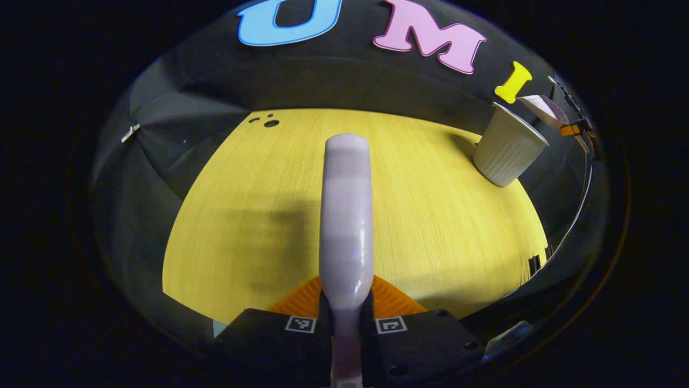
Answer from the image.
Input: As seen in the photo, which lies farther from the camera: the broom at (346, 215) or the tabletop at (430, 215)? Tell me briefly.
Output: It would be the tabletop.
Input: Where along the depth axis is the point at (470, 94), counting from the camera? A rough figure will do. Tell me briefly.
Output: I'd say 42cm.
Input: I want to know how far the point at (452, 304) is from the camera. A rough figure will do. Tell me briefly.
Output: I'd estimate 19cm.
